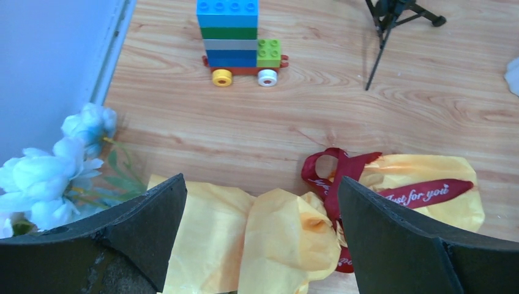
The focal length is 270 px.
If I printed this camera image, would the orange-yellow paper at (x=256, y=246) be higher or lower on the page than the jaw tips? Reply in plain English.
In the camera image, the orange-yellow paper at (x=256, y=246) appears lower than the jaw tips.

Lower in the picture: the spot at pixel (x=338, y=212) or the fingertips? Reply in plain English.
In the picture, the spot at pixel (x=338, y=212) appears lower than the fingertips.

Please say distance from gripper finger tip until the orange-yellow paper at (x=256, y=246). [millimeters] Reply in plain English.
The Euclidean distance from the gripper fingertips to the orange-yellow paper at (x=256, y=246) is 105 millimeters.

